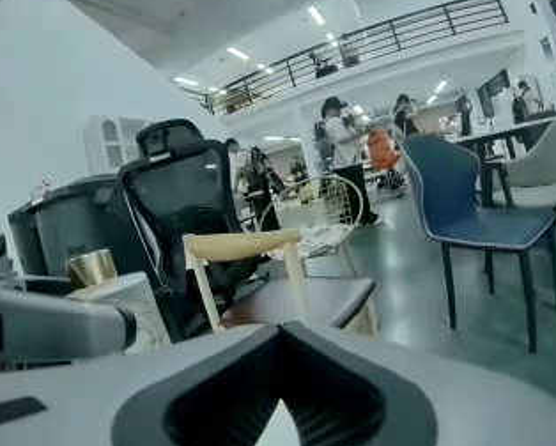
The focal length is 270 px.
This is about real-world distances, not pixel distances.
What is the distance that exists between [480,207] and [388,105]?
6107 mm

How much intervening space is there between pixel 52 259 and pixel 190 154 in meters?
1.07

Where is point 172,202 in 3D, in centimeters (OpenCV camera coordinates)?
(-48.1, -8.8, 117.2)

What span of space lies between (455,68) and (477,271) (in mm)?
5743

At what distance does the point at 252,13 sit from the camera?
536.2 cm

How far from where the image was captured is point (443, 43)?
13.683 feet

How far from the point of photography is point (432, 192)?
3.112 feet

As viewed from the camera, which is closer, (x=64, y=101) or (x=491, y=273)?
(x=491, y=273)

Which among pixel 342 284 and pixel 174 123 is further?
pixel 174 123

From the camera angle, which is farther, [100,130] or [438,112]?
[438,112]

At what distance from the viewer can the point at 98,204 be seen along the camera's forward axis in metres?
1.26

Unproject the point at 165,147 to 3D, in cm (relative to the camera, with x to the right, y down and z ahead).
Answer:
(-47.7, -31.1, 105.0)

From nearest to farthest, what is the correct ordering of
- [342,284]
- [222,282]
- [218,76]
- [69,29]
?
1. [342,284]
2. [222,282]
3. [69,29]
4. [218,76]

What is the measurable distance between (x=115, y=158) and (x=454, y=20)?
6.77 m

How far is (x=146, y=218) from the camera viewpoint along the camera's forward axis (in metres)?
1.21

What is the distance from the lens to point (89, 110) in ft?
8.03

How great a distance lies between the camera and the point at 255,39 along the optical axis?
5.92 meters

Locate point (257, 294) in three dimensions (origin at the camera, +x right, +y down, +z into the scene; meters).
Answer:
(-0.071, 0.250, 0.920)

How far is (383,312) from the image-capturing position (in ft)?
4.38

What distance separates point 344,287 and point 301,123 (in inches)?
210.82

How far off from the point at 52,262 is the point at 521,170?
237.8 cm

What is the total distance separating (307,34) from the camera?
5668mm

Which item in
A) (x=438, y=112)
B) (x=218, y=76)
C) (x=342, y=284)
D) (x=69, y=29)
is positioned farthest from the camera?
(x=218, y=76)
